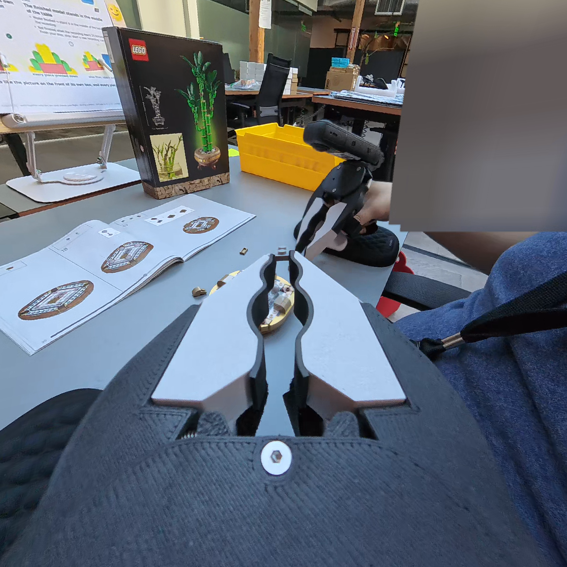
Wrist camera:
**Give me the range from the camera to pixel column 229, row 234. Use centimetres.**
45.7 centimetres.

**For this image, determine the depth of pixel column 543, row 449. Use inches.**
5.1 inches.

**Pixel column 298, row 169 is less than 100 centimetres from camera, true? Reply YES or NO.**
YES.

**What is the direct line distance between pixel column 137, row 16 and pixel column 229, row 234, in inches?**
208.9 inches.

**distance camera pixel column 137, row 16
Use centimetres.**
362.4 centimetres.

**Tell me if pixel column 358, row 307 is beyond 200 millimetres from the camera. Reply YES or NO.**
NO.

